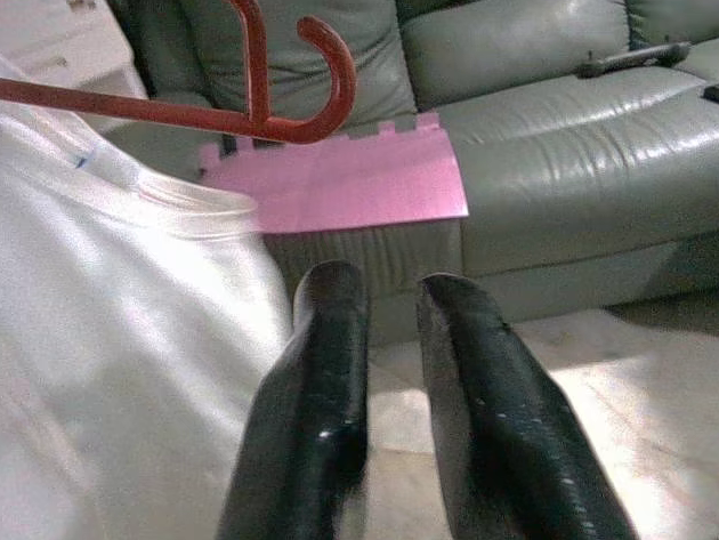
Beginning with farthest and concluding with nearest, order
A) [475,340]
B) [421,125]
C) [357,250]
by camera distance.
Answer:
[421,125] → [357,250] → [475,340]

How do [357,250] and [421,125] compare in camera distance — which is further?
[421,125]

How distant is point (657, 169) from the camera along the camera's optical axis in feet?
2.51

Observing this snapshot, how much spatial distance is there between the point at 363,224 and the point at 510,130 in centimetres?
38.5

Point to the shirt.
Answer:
(119, 371)

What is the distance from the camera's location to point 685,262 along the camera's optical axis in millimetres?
865

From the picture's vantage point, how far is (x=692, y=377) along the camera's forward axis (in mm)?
849

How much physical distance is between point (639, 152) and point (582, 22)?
1.460 ft

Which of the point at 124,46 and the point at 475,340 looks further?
the point at 124,46

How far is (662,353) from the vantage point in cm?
89.8

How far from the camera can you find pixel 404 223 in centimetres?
73.2

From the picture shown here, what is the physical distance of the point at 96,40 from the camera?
2.812 ft

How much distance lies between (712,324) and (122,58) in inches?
49.61

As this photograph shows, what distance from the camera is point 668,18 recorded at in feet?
3.29

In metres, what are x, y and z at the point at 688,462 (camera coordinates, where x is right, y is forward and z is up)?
(0.547, 0.766, -0.321)

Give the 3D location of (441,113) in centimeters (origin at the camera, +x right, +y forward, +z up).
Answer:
(18.3, 104.3, 35.4)

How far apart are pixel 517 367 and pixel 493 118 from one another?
979 millimetres

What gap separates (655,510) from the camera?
0.73 m
